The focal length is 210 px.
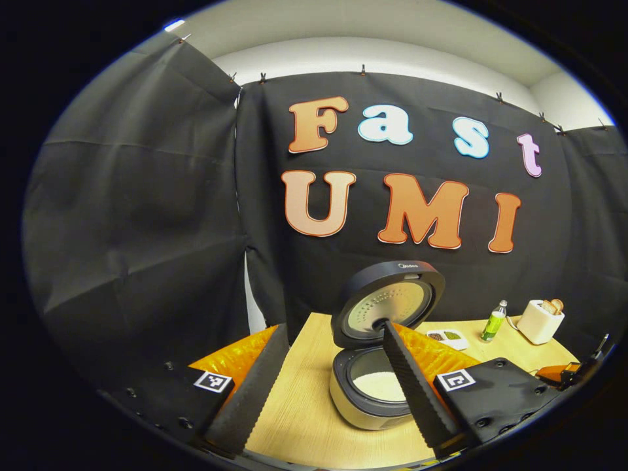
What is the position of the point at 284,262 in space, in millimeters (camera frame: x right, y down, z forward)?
(-153, 156, 1049)

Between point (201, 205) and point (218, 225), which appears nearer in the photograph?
point (201, 205)

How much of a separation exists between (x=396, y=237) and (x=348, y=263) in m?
0.241

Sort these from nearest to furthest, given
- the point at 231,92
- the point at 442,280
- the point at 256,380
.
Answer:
the point at 256,380 → the point at 442,280 → the point at 231,92

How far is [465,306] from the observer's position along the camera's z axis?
74.0cm

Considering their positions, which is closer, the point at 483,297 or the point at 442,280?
the point at 442,280

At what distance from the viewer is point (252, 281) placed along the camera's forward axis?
1.054 meters

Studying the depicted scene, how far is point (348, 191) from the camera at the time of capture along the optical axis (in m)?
0.829

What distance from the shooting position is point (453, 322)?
28.32 inches

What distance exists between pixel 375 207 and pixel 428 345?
76.1 cm

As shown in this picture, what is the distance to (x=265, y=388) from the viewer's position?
0.279 feet

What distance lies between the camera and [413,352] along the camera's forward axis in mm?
92

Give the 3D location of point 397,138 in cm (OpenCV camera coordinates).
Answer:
(34.2, -47.0, 74.4)

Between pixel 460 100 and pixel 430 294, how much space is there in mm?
1034

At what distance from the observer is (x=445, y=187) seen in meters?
0.710

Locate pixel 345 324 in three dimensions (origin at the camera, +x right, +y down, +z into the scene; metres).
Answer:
(0.057, 0.192, 0.363)

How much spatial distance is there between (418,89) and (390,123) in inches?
12.06

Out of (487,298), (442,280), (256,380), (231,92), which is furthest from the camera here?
(231,92)

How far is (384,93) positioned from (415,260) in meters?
0.881

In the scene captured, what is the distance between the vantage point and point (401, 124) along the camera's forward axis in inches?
28.71

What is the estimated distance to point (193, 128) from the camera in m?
0.629

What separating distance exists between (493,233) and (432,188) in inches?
14.80

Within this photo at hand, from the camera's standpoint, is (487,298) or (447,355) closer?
(447,355)
